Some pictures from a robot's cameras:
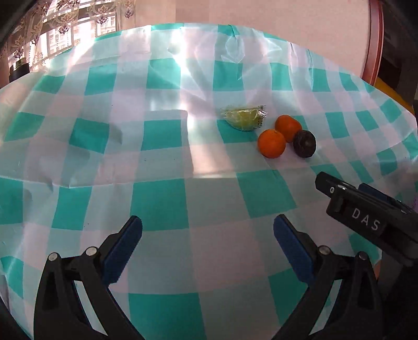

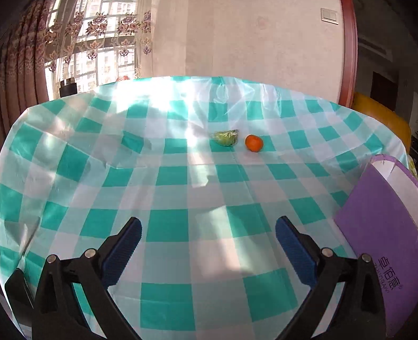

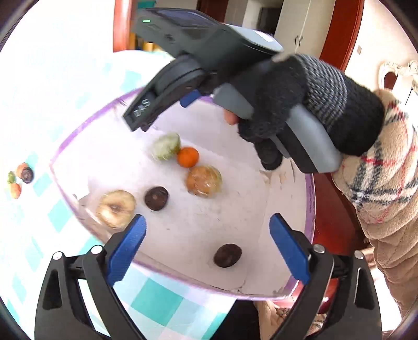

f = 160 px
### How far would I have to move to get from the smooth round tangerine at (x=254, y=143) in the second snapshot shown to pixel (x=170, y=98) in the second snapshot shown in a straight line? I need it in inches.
9.8

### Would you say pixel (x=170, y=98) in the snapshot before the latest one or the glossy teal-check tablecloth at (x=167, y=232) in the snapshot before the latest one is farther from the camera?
pixel (x=170, y=98) in the snapshot before the latest one

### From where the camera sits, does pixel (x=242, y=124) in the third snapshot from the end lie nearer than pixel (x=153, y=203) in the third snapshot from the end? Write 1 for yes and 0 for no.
0

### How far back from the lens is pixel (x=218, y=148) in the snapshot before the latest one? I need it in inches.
15.4

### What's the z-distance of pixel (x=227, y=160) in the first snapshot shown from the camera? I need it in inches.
7.5

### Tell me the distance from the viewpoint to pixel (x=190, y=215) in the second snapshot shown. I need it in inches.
8.8

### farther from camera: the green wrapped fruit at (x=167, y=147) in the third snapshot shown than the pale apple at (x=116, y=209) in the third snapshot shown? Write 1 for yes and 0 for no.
1

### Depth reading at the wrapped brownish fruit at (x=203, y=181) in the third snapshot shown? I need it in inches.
9.9

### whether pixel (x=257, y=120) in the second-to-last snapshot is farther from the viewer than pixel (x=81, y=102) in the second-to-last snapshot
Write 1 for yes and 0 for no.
1

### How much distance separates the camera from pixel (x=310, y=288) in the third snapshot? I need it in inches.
1.7

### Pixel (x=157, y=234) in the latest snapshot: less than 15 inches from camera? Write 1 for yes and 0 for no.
1

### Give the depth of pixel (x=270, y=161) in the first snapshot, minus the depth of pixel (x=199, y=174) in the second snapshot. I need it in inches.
-4.4

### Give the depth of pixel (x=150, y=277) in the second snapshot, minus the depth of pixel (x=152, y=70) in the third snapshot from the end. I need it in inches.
-2.7

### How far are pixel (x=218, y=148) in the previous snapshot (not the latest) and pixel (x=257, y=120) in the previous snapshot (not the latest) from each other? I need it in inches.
6.0

